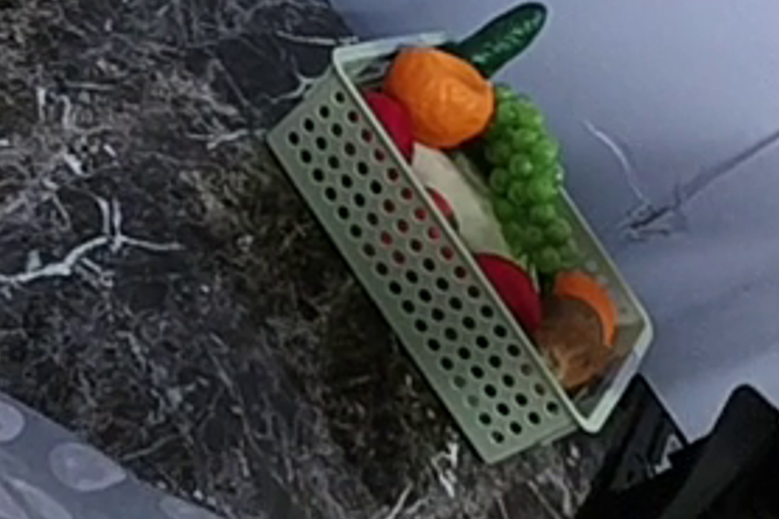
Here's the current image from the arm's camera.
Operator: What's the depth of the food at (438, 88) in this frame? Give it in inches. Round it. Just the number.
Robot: 26
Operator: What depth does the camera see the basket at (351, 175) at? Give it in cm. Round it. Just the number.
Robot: 62
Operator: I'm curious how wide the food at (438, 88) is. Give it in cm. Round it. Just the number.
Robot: 8
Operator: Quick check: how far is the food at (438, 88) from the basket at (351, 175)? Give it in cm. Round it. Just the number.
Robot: 9
